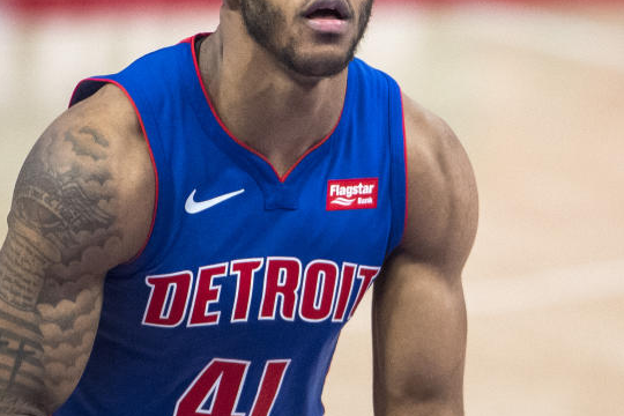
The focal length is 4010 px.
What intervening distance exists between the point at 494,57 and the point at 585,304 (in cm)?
841

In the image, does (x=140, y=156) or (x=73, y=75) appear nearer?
(x=140, y=156)

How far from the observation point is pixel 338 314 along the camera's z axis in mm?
6510

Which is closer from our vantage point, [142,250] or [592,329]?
[142,250]

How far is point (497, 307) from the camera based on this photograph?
16256 millimetres

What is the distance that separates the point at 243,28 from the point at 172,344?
0.51 metres

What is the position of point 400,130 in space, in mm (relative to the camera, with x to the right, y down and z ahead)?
(146, -129, 6625)

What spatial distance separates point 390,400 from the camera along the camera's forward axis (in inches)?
270

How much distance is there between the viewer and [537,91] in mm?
23119

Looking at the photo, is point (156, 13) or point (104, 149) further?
point (156, 13)

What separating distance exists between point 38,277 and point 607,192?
13535 millimetres

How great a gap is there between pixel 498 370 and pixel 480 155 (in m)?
5.45

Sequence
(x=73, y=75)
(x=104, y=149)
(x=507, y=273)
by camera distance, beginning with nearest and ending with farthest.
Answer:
(x=104, y=149) < (x=507, y=273) < (x=73, y=75)

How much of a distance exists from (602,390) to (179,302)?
8426mm

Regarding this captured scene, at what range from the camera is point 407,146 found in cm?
662

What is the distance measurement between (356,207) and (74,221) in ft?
2.34

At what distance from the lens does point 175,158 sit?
616cm

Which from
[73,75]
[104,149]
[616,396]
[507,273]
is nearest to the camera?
[104,149]

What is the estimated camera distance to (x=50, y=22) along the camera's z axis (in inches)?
1032

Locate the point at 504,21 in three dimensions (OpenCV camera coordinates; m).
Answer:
(1.29, -1.25, 26.89)

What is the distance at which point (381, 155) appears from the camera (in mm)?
6547

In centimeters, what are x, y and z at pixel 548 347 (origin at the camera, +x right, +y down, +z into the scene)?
(91, 54, 1546)

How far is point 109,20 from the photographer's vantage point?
85.8ft
